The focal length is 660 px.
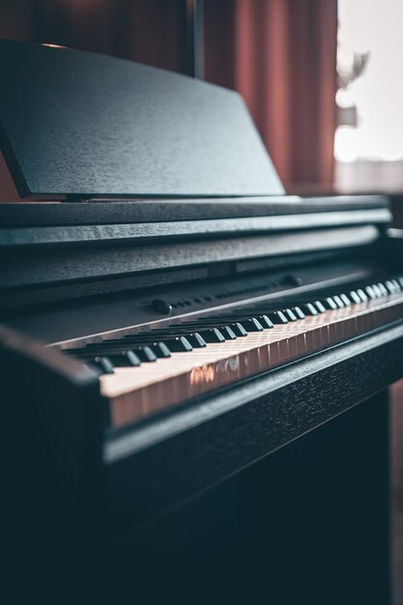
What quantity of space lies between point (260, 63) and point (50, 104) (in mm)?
2597

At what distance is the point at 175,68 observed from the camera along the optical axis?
2115 mm

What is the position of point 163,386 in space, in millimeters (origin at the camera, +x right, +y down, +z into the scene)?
(-40, 89, 702)

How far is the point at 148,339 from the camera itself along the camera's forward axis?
835 millimetres

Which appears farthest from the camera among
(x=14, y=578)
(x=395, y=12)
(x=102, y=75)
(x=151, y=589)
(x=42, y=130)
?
(x=395, y=12)

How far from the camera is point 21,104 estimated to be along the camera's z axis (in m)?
1.03

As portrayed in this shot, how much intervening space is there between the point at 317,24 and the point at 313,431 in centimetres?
248

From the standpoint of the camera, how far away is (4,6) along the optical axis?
1374mm

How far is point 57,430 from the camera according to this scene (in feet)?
1.97

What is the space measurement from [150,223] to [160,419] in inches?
13.7

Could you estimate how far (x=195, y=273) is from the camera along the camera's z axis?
3.61ft

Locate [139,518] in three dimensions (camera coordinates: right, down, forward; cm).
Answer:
(-6, 21, 65)

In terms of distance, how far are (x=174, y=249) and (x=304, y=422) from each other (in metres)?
0.32

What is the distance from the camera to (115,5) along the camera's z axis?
1938 millimetres

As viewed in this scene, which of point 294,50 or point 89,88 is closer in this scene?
point 89,88

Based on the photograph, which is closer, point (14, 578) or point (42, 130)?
point (14, 578)

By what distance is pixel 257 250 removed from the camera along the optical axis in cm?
119

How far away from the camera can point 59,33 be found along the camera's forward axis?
5.14ft

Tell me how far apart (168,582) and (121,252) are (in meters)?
0.90

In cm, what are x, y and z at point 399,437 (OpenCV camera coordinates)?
(69, 47, 228)

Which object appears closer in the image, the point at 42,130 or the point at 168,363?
the point at 168,363

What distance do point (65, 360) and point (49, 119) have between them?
59 cm

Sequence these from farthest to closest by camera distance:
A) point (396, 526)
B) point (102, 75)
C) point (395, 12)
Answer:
point (395, 12) → point (396, 526) → point (102, 75)
